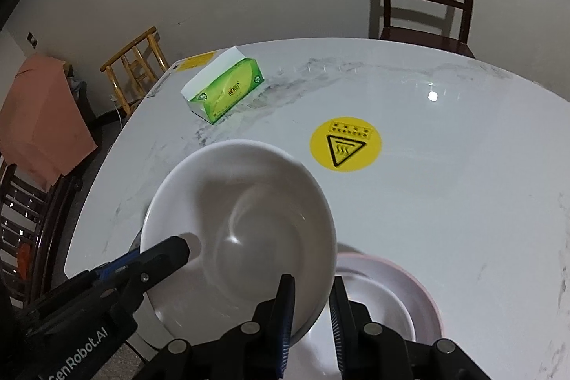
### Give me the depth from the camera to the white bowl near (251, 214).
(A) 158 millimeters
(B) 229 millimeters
(A) 158 millimeters

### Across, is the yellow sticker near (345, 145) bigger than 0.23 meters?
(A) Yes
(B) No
(B) No

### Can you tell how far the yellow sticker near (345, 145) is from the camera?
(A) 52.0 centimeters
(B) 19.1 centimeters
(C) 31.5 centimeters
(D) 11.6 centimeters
(C) 31.5 centimeters

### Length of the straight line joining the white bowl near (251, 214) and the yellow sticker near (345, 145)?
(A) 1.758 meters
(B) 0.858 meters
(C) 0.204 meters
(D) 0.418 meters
(C) 0.204 meters

